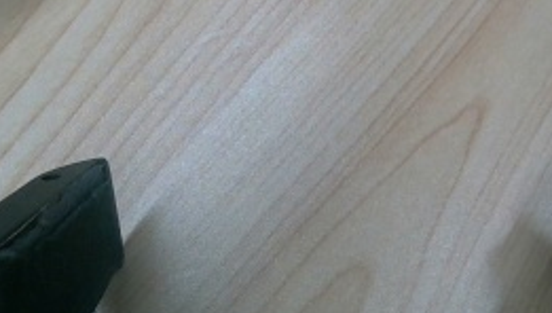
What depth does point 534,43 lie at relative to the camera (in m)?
0.114

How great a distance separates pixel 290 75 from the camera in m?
0.114

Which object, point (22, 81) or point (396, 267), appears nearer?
point (396, 267)

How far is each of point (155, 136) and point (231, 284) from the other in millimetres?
39

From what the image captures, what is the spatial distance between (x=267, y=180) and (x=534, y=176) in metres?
0.060

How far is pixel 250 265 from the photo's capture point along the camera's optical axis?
0.309 feet

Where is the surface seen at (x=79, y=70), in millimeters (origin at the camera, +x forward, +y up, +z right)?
(119, 21, -48)

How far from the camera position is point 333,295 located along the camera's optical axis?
0.297 feet

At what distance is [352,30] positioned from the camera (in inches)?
4.70

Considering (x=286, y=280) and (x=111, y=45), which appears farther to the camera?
(x=111, y=45)

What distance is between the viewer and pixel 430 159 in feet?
0.335

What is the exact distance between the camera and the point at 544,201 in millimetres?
96

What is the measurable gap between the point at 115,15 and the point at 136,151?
0.041 meters

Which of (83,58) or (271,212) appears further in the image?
(83,58)

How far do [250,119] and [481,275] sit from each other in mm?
61

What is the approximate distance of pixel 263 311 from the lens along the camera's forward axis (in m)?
0.090

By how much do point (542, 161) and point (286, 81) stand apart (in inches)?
2.46

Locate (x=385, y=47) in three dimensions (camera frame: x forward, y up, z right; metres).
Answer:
(0.116, 0.028, 0.028)

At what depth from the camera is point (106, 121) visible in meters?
0.112

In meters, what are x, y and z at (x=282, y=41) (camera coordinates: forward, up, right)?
(0.119, 0.029, 0.002)

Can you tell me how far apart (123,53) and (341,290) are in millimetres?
79
